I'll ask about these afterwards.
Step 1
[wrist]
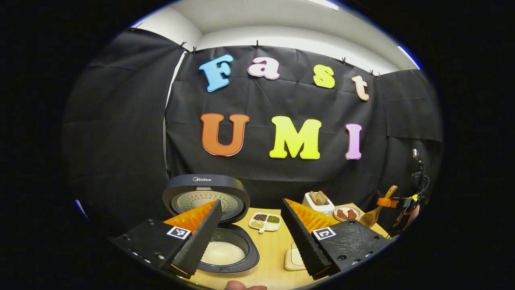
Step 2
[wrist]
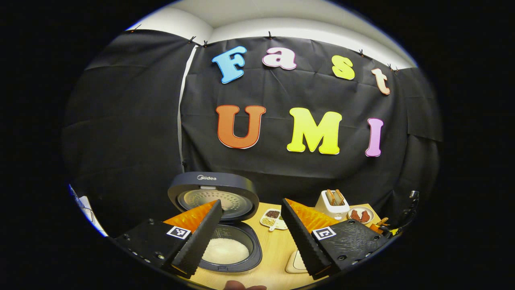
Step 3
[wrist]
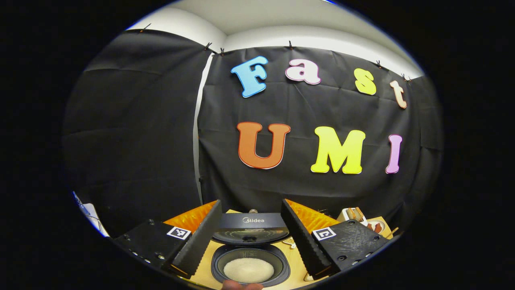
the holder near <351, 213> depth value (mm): 404
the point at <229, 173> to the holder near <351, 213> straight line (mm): 752
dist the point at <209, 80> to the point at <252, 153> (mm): 677
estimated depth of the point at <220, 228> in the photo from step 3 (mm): 178
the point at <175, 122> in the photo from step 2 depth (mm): 732
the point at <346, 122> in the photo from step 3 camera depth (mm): 609
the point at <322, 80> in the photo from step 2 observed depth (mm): 631
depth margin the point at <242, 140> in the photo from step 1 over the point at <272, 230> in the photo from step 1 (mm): 315
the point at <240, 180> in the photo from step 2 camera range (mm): 253
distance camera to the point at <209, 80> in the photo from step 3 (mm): 778
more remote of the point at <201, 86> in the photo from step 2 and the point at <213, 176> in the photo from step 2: point at <201, 86> in the photo from step 2
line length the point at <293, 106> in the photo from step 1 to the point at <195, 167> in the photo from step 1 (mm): 789
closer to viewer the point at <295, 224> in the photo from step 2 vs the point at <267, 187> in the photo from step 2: point at <295, 224> in the photo from step 2
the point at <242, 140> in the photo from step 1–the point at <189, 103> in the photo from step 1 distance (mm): 482
